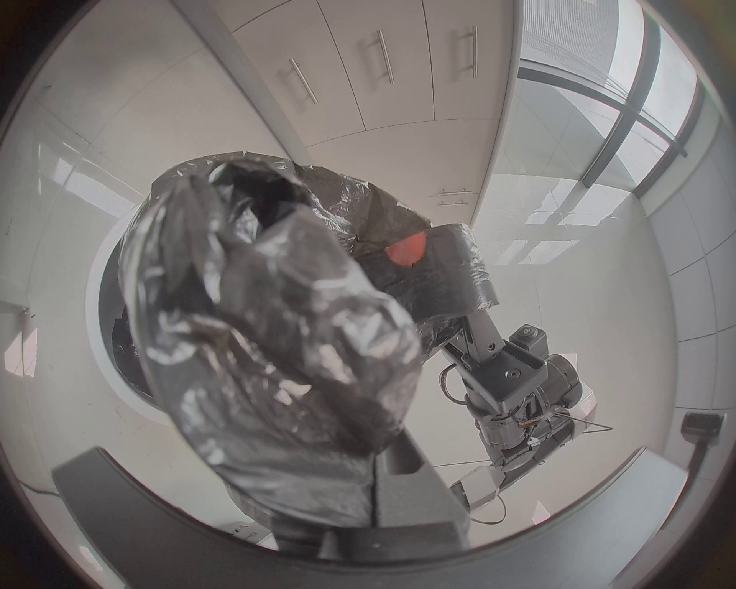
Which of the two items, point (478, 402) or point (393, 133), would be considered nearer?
point (478, 402)

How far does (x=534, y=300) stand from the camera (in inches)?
37.85

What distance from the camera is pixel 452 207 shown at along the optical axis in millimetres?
891

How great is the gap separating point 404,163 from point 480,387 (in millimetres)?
783

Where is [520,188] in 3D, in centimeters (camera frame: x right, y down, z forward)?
(115.2, -80.8, 115.4)

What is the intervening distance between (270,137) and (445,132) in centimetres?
60.7

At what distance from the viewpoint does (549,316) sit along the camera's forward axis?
0.911 meters

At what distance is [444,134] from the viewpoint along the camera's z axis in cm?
52.1

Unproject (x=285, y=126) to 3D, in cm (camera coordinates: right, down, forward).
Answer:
(-29.2, -59.9, 53.9)

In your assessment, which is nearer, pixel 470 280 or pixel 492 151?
pixel 470 280

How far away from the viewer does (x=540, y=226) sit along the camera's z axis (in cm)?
105.1

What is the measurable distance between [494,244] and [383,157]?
897mm

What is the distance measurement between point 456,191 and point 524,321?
0.809 m

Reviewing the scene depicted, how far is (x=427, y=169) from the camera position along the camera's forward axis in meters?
0.680

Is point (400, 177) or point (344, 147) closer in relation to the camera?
point (344, 147)

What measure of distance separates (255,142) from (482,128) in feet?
2.425

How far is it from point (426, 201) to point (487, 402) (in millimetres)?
907

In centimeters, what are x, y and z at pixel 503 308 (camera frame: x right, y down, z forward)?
(77.8, 7.6, 100.2)

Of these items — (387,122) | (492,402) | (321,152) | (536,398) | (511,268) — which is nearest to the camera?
(492,402)

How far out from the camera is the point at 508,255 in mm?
1069

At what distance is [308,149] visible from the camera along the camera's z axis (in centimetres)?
60.1

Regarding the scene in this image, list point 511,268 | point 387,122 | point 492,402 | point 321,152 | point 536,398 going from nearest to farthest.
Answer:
point 492,402 < point 536,398 < point 387,122 < point 321,152 < point 511,268

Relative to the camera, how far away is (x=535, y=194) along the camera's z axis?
1.110 metres
